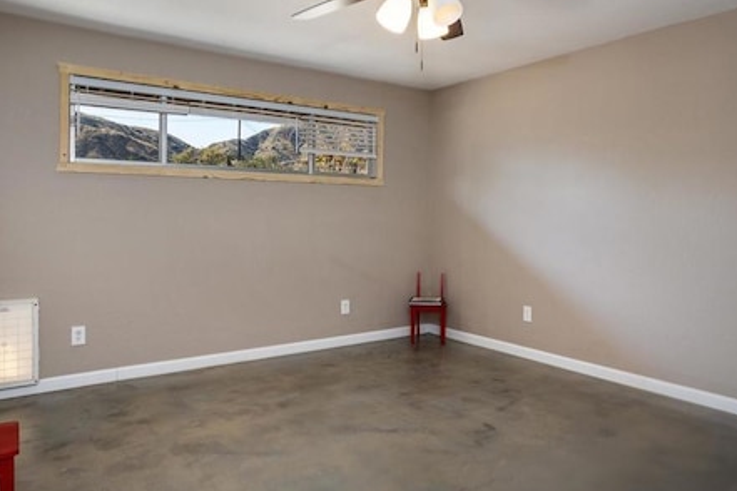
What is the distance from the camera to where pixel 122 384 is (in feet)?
12.7

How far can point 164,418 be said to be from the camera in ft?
10.7

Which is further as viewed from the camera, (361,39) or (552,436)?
(361,39)

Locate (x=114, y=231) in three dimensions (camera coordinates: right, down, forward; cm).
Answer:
(-173, -10, 397)

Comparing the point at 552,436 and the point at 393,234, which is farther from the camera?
the point at 393,234

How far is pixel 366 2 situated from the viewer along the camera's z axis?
317cm

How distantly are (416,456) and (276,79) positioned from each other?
3151 mm

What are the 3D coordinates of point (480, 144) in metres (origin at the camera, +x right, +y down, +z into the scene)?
(1.01, -0.91, 4.87)

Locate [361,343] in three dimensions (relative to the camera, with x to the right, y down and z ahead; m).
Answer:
(-0.05, 0.87, 5.02)

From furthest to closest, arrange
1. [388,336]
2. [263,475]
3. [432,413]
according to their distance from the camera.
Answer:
[388,336] → [432,413] → [263,475]

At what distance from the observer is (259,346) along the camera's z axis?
179 inches

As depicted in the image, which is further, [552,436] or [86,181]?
[86,181]

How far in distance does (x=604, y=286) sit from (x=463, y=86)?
89.5 inches

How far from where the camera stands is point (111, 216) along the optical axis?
156 inches

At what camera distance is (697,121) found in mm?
3262

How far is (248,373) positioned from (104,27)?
2557mm

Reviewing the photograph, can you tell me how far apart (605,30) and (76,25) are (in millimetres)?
3497

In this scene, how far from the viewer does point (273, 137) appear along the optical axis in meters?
4.60

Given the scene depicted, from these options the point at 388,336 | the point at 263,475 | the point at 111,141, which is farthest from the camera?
the point at 388,336

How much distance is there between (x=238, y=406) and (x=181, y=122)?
83.1 inches

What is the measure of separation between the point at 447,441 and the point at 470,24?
2522mm

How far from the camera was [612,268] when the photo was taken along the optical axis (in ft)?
12.5

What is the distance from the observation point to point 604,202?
12.6 feet
